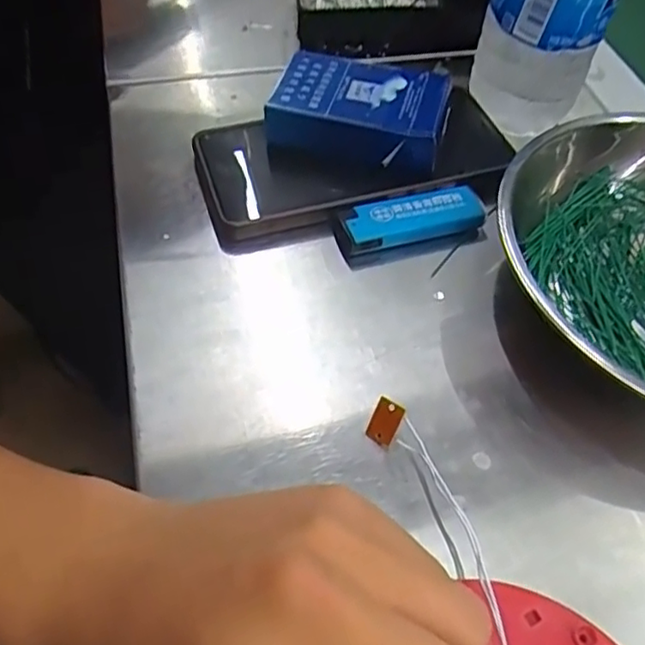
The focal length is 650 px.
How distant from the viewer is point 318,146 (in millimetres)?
343

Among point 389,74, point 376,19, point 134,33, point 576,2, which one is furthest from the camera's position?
point 134,33

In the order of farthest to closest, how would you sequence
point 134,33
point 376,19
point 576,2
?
point 134,33 > point 376,19 > point 576,2

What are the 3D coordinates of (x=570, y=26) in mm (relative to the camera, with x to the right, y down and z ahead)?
(124, -148, 322)

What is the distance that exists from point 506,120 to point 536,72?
0.143 ft

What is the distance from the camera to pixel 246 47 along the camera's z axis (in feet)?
1.456

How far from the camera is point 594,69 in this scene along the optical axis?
428 millimetres

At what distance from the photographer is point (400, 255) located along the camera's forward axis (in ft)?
1.072

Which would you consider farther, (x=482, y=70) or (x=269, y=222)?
(x=482, y=70)

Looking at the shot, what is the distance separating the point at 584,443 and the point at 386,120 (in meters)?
0.195

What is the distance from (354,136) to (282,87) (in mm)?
47

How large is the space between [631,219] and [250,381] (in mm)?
218

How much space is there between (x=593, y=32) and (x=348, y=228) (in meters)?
0.161

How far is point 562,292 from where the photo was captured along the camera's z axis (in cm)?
30.2

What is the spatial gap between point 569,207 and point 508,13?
0.105 m

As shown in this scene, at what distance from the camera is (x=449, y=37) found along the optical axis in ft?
1.466

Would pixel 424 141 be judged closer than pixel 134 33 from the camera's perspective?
Yes

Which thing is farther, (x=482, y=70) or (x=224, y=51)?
(x=224, y=51)

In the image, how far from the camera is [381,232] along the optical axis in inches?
12.30

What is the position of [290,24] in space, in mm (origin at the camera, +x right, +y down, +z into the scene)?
(-22, -204, 442)

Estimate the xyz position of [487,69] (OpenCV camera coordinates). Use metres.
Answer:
(0.093, -0.142, 0.364)

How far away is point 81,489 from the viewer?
215 millimetres

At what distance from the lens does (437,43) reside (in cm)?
44.7
